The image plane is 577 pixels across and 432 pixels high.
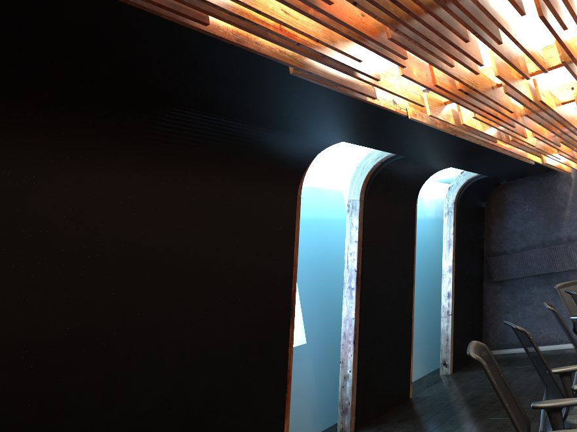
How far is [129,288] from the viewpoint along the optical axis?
428cm

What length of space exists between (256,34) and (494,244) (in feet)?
30.5

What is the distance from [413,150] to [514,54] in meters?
2.71

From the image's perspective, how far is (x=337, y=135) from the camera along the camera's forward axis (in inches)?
209

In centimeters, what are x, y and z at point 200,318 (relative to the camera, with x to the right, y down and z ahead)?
(-72, 84, 490)

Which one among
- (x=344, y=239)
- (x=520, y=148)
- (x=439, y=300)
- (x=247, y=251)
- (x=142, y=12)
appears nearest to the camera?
(x=142, y=12)

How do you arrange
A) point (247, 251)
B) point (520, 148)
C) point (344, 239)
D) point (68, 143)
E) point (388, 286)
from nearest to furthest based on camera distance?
point (68, 143) < point (247, 251) < point (520, 148) < point (388, 286) < point (344, 239)

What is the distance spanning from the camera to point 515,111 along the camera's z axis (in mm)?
5421

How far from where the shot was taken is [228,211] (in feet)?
16.7

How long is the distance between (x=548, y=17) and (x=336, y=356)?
5825 millimetres

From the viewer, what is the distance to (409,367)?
27.4 feet

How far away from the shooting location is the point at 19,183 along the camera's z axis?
11.6 feet

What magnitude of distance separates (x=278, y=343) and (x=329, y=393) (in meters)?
2.29

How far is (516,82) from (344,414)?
451 centimetres

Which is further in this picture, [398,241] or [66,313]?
[398,241]

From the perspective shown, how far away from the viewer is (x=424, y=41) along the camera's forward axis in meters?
3.23

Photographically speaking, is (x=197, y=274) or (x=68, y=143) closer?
(x=68, y=143)

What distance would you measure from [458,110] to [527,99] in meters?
0.66

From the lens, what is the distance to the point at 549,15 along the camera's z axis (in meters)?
3.25

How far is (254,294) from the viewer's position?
5456 mm

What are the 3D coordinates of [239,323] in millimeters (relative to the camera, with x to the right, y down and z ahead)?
(-431, 953, 5308)

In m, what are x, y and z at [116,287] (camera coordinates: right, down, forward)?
(-1.22, 0.50, 4.19)

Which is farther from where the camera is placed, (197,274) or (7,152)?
(197,274)
